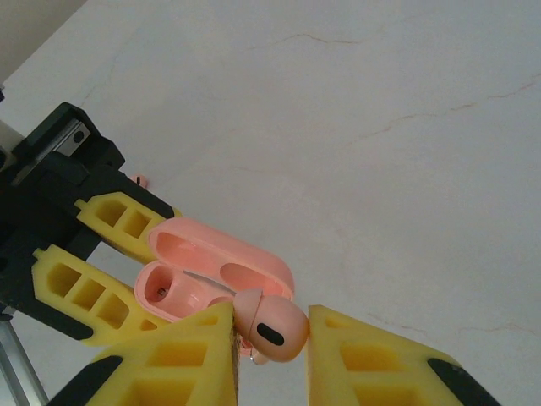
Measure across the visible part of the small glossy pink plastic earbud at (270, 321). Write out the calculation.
Actual size ≈ 1.6 cm
Edge pixels: (268, 295), (275, 361)
Size in the image = √((275 - 268)² + (361 - 295)²) = 66 px
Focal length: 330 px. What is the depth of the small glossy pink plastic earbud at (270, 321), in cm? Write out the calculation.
Distance = focal length × actual size / size in the image = 330 × 1.6 / 66 = 8.0 cm
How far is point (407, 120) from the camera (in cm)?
27.3
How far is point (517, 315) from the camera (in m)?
0.198
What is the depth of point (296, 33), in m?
0.356
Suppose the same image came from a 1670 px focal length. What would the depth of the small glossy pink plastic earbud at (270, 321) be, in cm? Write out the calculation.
Distance = focal length × actual size / size in the image = 1670 × 1.6 / 66 = 40.5 cm
